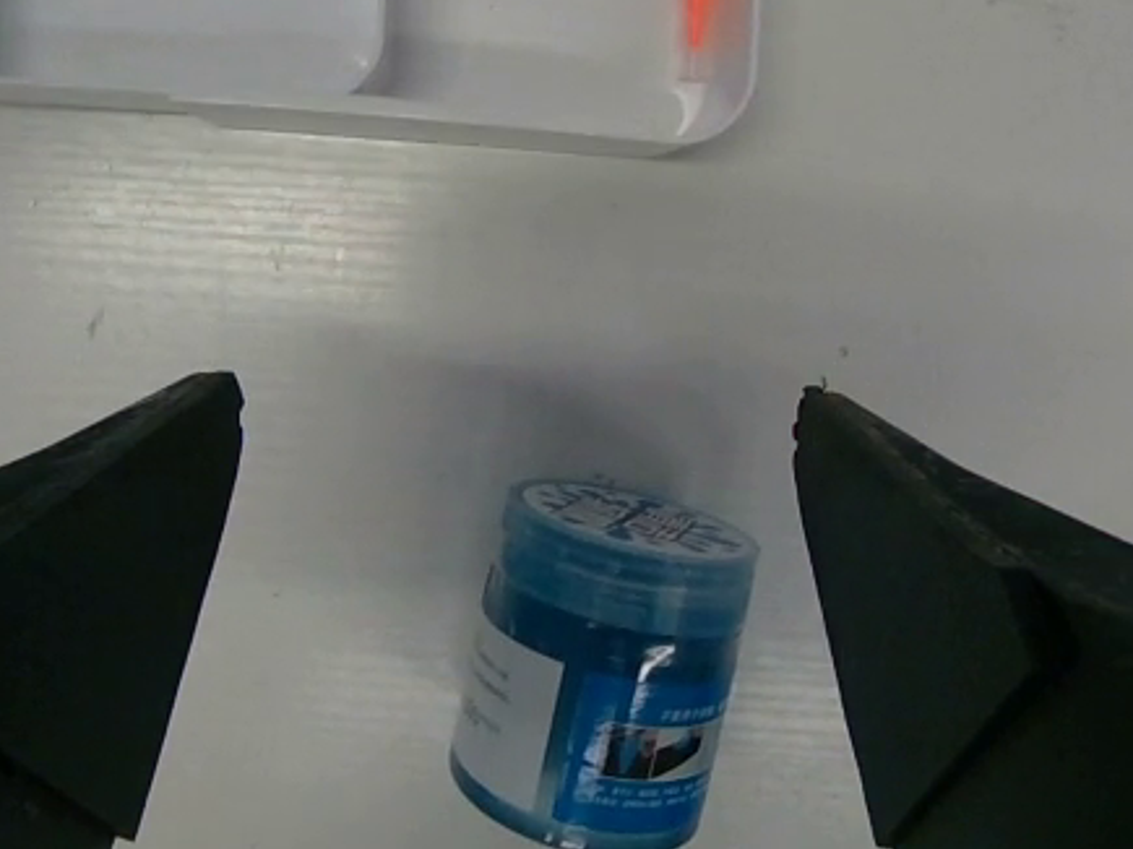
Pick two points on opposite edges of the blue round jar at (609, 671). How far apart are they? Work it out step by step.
Physical size ≈ 6.1 cm
Edge pixels: (473, 640), (727, 698)
Apparent size = √((727 - 473)² + (698 - 640)²) = 261 px
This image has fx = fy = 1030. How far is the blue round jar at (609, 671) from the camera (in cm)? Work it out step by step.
Depth = focal length × physical size / apparent size = 1030 × 6.1 / 261 = 24.1 cm
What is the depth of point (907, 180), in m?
0.292
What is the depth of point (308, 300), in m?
0.275
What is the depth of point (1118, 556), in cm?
8.4
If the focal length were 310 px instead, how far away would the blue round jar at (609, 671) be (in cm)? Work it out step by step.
Depth = focal length × physical size / apparent size = 310 × 6.1 / 261 = 7.2 cm
